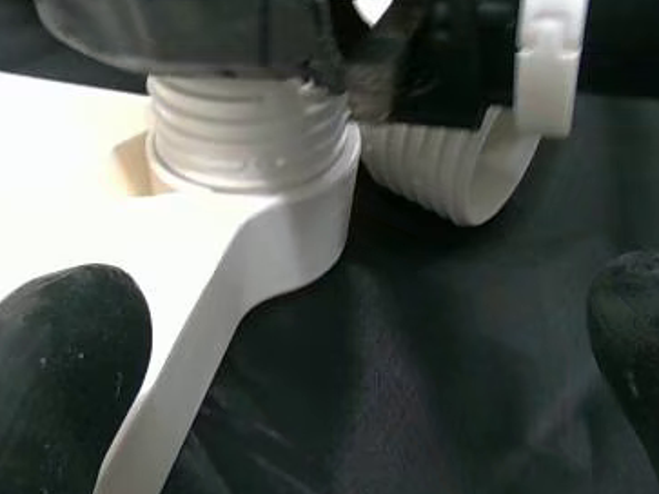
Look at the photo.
<question>What's the range from the camera to the spot at [652, 22]? Round it.</question>
<answer>About 11 cm</answer>
<question>depth of the spot at [66, 375]
Round it.</question>
<answer>About 7 cm</answer>
<question>Estimate how far from the lens the spot at [106, 215] is. Round it.</question>
<answer>About 17 cm</answer>
<question>Tell me if the spot at [512, 182] is nearer to the camera than 34 cm.</question>
<answer>Yes</answer>
<question>Say the depth of the spot at [284, 0]. Round it.</question>
<answer>About 11 cm</answer>
<question>Depth to the spot at [645, 356], please. Round it.</question>
<answer>About 9 cm</answer>
